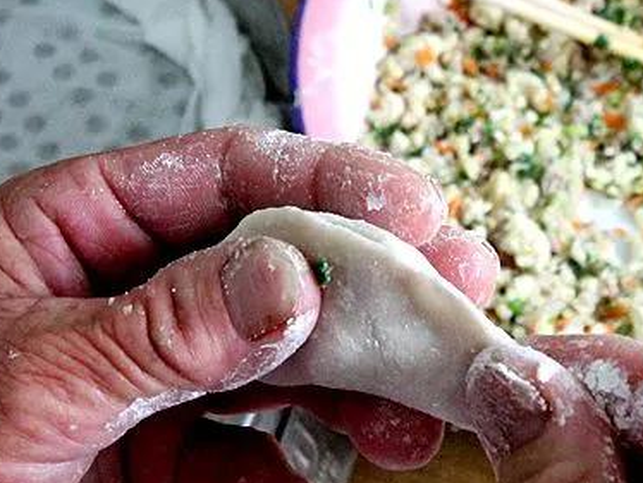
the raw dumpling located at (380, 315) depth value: 41 centimeters
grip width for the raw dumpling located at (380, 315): 4 centimeters
